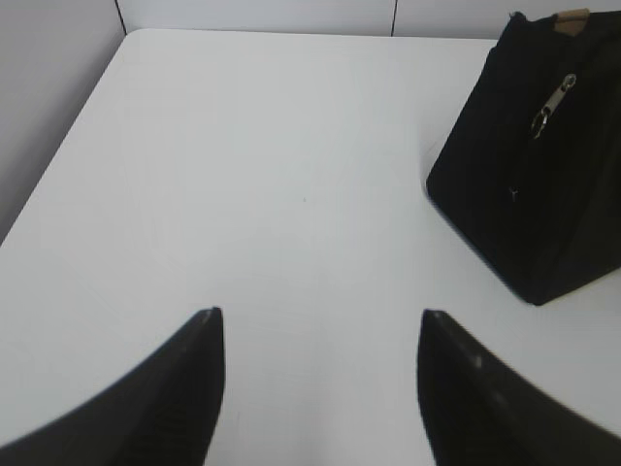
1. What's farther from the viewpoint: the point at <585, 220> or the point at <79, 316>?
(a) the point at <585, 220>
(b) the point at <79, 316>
(b) the point at <79, 316>
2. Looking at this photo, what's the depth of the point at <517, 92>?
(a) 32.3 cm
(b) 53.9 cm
(a) 32.3 cm
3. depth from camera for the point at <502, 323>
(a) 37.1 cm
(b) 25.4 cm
(a) 37.1 cm
